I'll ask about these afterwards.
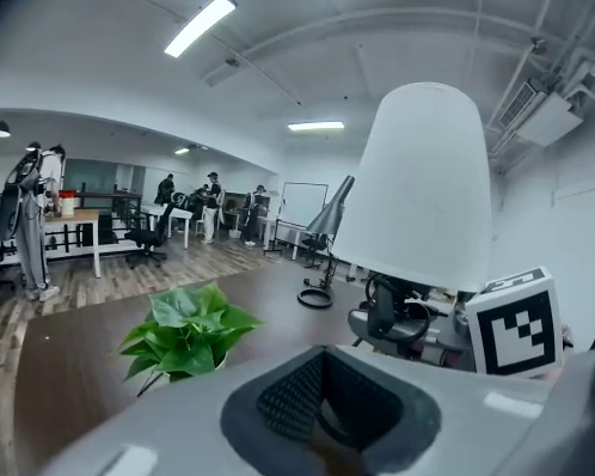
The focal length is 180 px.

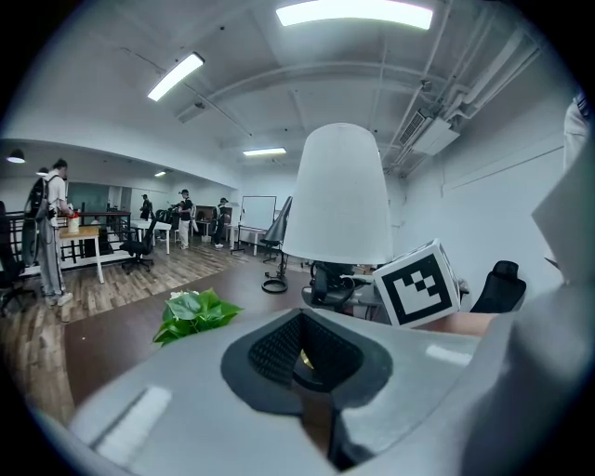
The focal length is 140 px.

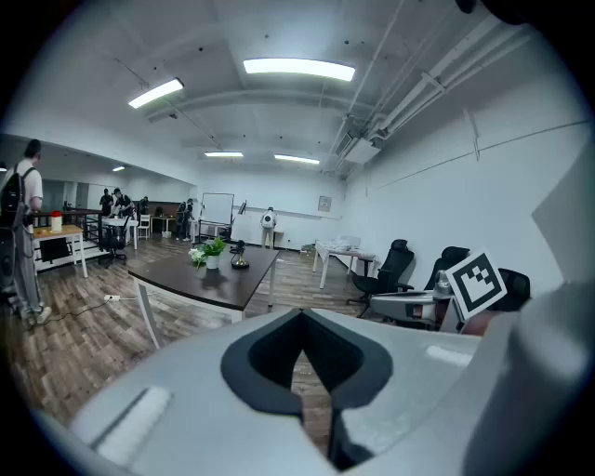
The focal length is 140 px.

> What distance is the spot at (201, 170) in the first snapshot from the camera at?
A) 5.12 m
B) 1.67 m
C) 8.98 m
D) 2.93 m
A)
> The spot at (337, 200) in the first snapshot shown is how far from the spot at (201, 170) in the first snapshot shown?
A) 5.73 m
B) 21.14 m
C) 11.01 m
A)
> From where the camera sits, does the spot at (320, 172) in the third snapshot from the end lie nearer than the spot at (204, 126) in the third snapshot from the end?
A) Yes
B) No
B)
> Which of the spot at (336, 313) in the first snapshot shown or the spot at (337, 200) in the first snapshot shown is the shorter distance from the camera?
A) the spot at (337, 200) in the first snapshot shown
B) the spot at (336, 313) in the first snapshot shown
B)
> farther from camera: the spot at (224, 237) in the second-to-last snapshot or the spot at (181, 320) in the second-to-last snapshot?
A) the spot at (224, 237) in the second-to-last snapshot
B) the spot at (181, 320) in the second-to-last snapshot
A)
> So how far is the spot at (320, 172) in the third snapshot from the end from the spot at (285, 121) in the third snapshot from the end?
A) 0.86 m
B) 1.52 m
B)
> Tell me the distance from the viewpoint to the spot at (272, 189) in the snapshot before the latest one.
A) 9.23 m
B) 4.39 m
B)
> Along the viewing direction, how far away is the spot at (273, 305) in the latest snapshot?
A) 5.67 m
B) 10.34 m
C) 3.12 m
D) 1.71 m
D)
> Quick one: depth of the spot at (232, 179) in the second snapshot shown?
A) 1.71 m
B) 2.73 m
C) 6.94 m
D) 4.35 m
D)
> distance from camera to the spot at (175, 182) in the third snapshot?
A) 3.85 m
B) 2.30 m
A)
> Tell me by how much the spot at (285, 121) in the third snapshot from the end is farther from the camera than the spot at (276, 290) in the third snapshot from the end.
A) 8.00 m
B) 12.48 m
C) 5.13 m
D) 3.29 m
D)
